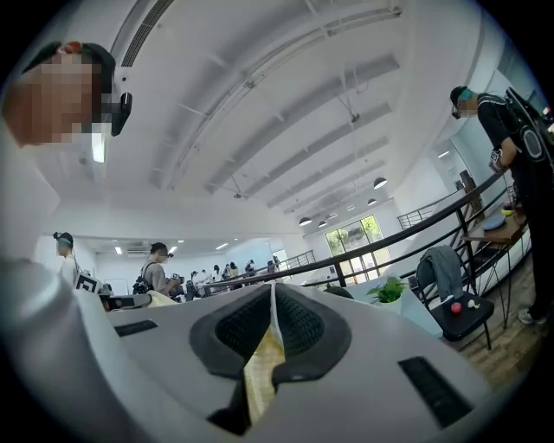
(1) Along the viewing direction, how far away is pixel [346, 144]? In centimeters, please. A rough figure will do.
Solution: Approximately 381 centimeters.
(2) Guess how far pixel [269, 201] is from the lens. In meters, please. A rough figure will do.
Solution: About 6.34 meters.
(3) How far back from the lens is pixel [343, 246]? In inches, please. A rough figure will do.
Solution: The depth is 270 inches.
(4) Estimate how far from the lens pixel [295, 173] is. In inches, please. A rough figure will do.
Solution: 189 inches.
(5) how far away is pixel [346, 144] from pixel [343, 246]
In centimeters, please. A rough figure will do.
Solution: Roughly 526 centimeters.
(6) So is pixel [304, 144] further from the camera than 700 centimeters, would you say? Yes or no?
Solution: no
